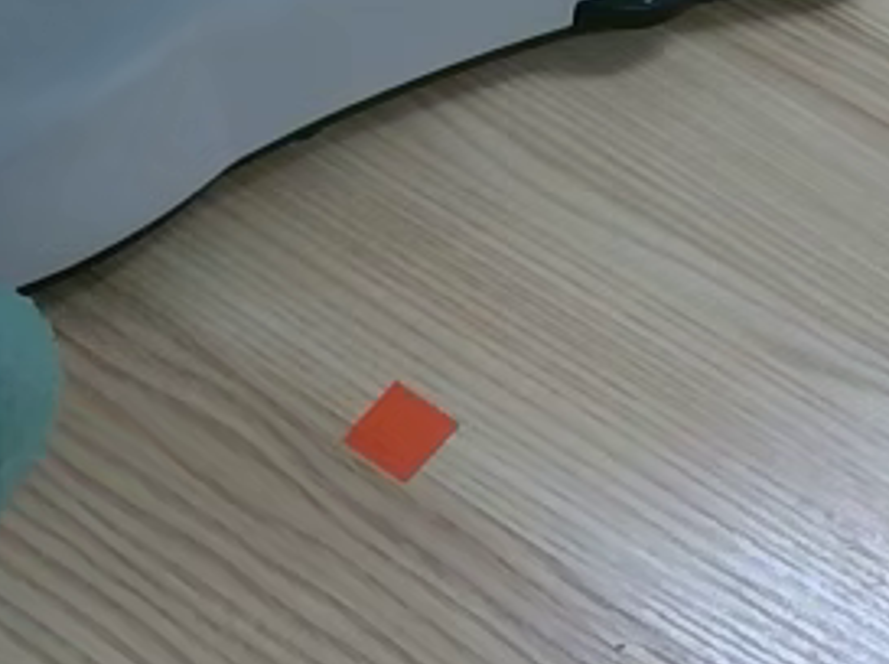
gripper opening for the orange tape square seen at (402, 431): 0.019 m
